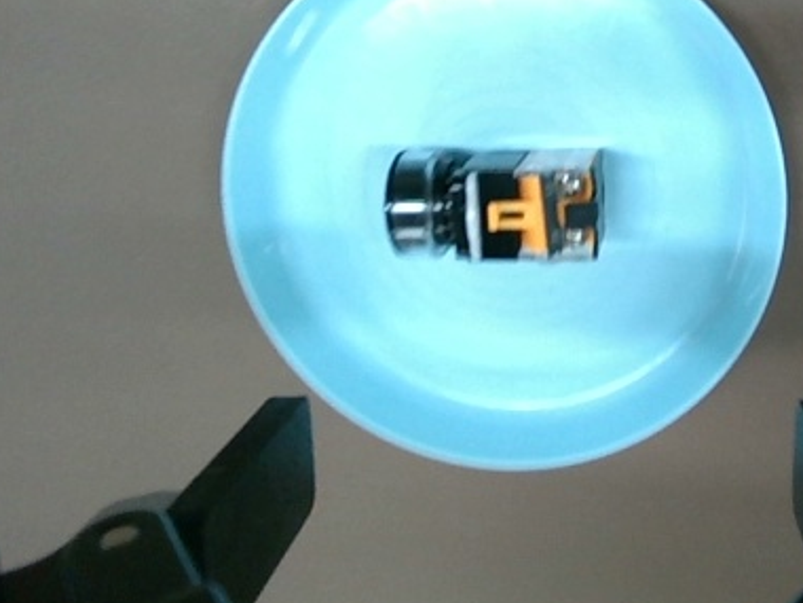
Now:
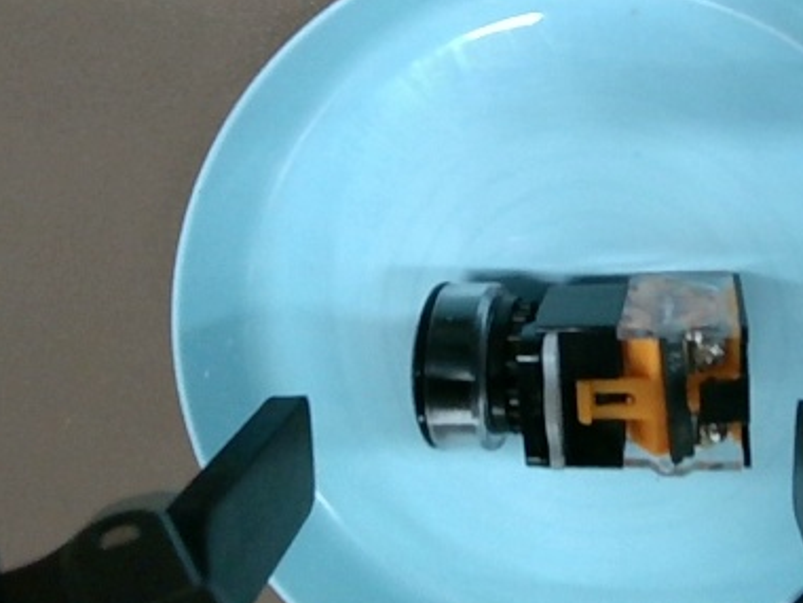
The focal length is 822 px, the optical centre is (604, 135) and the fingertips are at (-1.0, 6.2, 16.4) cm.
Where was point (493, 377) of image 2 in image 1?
[436, 206]
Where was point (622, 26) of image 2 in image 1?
out of view
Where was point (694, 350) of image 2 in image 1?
[561, 184]
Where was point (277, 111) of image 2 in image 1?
[295, 37]
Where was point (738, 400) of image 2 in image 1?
[590, 217]
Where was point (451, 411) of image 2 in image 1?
[409, 229]
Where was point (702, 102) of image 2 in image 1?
[584, 38]
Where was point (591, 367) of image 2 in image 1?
[497, 195]
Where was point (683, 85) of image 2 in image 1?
[570, 26]
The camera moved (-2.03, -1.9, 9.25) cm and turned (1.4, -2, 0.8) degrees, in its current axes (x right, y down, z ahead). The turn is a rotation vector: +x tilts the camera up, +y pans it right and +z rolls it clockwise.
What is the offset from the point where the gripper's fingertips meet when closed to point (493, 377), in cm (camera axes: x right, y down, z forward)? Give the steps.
In image 1: (436, 206)
Lens distortion: small
Without the rotation = (436, 206) rotated by (-1.4, 2, -0.8) degrees = (466, 228)
Parallax in y = 228 − 377 = -149 px
Pixels from centre = 228 − 135 = 93 px
Depth = (focal length × move down − pixels from centre × move ahead) / parallax = (822 × (-1.9) − 93 × 9.25) / (-149) = (-1561.8 − 860.25) / (-149) = -2422.05 / (-149) = 16.3 cm
Right of the camera = (x − centre x) × depth / focal length = (493 − 604) × 16.3 / 822 = -2.2 cm
Down from the camera = (y − centre y) × depth / focal length = (377 − 135) × 16.3 / 822 = 4.8 cm
From the fingertips = (right, down, depth) − fingertips = (-2.2, 4.8, 16.3) − (-1.0, 6.2, 16.4) = (-1.2, -1.4, -0.1) cm
Between the fingers? maybe
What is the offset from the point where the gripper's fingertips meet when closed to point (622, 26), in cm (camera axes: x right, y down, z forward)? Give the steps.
In image 1: out of view, so can't triangulate
Depth ≈ 17.2 cm
Right of the camera = (x − centre x) × depth / focal length = (622 − 604) × 17.2 / 822 = 0.4 cm
Down from the camera = (y − centre y) × depth / focal length = (26 − 135) × 17.2 / 822 = -2.3 cm
From the fingertips = (right, down, depth) − fingertips = (0.4, -2.3, 17.2) − (-1.0, 6.2, 16.4) = (1.4, -8.5, 0.8) cm
Between the fingers? no
